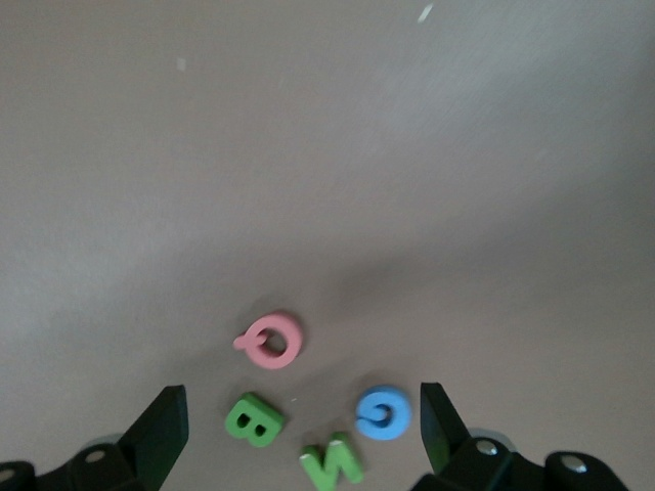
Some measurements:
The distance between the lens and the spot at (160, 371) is 24.5 centimetres.
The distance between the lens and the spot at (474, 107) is 21.4 centimetres.
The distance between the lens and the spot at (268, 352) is 23.7 centimetres.
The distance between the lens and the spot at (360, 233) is 22.7 centimetres.
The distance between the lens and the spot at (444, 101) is 21.5 centimetres.
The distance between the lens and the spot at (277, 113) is 21.9 centimetres.
